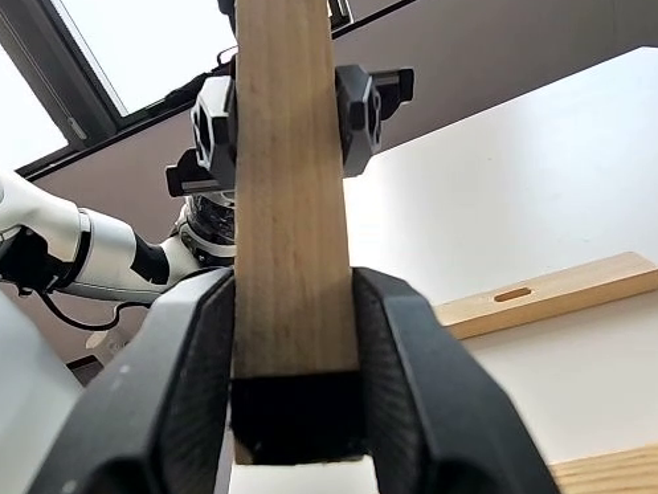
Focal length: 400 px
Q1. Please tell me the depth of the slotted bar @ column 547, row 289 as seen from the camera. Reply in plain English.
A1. 14.1 inches, roughly.

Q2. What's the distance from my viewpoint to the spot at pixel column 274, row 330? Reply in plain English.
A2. Roughly 3.8 inches.

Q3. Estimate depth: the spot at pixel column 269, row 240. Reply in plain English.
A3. It's about 4.1 inches away.

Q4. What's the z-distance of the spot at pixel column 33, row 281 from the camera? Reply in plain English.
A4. About 13.4 inches.

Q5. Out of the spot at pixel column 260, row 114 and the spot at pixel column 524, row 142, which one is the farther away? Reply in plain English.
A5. The spot at pixel column 524, row 142 is further away.

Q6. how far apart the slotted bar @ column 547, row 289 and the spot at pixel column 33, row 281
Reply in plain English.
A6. roughly 17.7 inches

